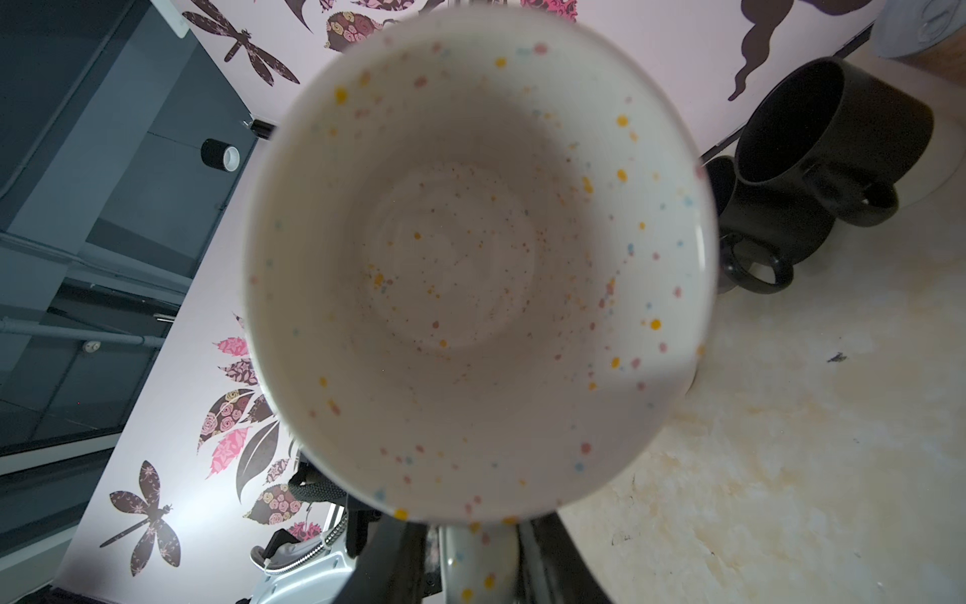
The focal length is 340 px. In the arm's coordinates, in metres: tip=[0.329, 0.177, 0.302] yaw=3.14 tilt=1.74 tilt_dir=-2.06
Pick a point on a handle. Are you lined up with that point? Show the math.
Handle: at (480, 569)
Spot straight below the gripper: right of the picture
Error right in the picture ≈ -0.006 m
Error up in the picture ≈ -0.020 m
Picture right, in the arm's axes = (cos(yaw), sin(yaw)) = (cos(3.14), sin(3.14)) = (-1.000, 0.002)
Picture up, in the arm's axes = (-sin(yaw), cos(yaw)) = (-0.002, -1.000)
Move = error right × picture right + error up × picture up = -0.006 × (-1.000, 0.002) + (-0.020) × (-0.002, -1.000) = (0.006, 0.020) m
Target = tip + move = (0.329, 0.177) + (0.006, 0.020) = (0.335, 0.197) m
Distance to move = √(0.006² + 0.020²) = 0.021 m
Lined up (within 0.02 m)? 0.021 ≥ 0.02, so no
